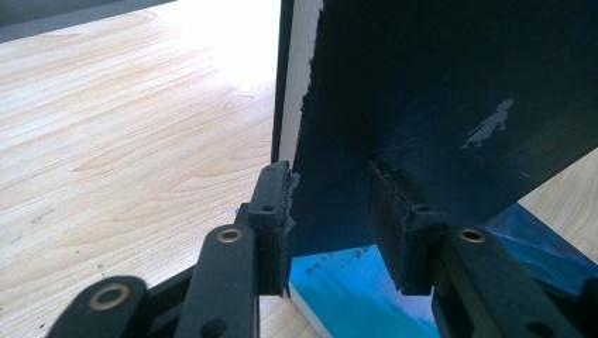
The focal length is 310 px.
the dark book at x=437, y=90 compared to the spot at pixel x=174, y=203, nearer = the dark book at x=437, y=90
depth reading for the blue book at x=353, y=296 = 167 mm
farther-by the spot at pixel x=295, y=245 vs the spot at pixel x=468, y=88 = 63 mm
camera-to-spot at pixel x=83, y=234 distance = 204 mm
